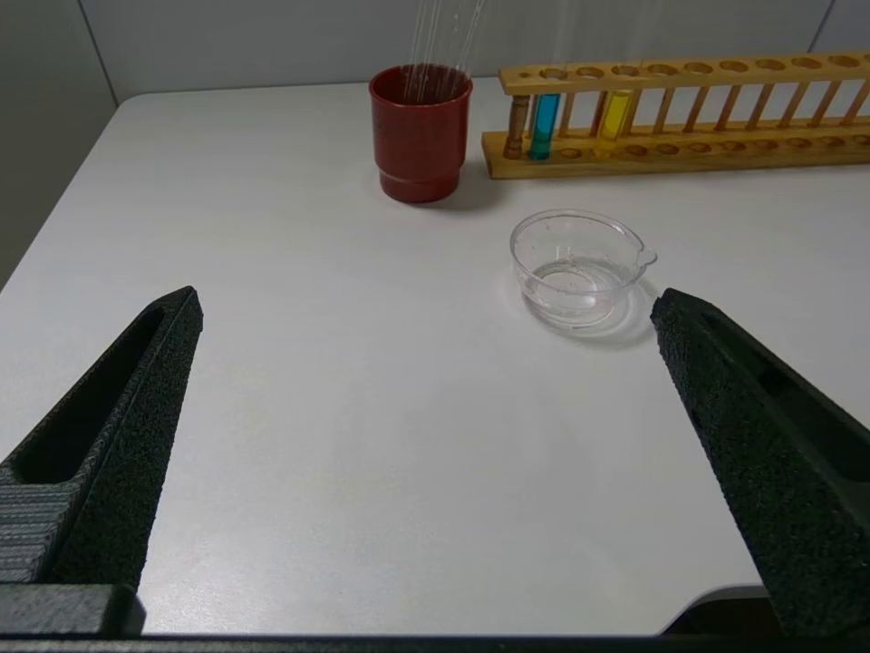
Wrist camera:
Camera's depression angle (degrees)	47°
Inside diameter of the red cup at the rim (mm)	67 mm
